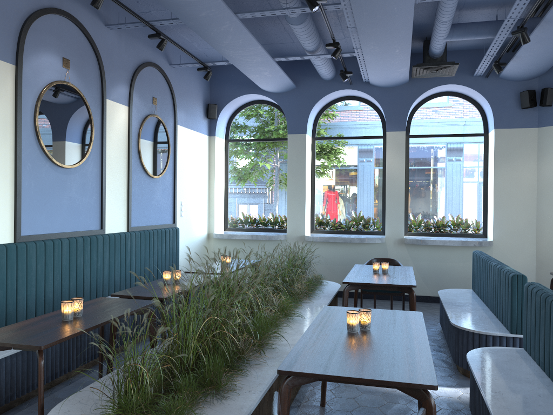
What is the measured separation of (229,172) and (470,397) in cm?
623

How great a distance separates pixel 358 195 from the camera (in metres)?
8.24

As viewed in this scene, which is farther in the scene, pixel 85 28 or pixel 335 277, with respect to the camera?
pixel 335 277

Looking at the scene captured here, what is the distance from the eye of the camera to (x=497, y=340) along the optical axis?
403 cm

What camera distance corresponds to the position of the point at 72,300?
3097 millimetres

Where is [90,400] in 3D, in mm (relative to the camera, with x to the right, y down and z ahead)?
(-967, 1007, 2497)

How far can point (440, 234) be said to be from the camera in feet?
25.9

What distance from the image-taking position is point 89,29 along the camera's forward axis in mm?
5115

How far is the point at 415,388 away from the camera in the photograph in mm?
2028

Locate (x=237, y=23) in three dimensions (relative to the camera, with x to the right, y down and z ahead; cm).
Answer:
(-41, -197, 514)

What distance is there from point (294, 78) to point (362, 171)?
6.37 ft

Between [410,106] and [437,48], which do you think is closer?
[437,48]

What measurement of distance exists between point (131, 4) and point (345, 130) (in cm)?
403

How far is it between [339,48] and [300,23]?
62cm

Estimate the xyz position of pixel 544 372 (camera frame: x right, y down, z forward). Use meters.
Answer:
(1.72, 1.06, 3.08)

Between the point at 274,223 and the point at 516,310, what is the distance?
5.10 meters

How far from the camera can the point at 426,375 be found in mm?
2124

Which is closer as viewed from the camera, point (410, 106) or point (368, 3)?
point (368, 3)

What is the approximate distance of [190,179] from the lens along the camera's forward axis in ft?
25.0

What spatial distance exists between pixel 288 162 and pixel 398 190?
6.11 feet

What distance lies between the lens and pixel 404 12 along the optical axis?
472cm

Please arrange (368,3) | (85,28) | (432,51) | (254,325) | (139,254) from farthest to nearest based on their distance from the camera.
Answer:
(432,51), (139,254), (85,28), (368,3), (254,325)

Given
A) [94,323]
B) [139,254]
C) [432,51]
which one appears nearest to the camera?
[94,323]
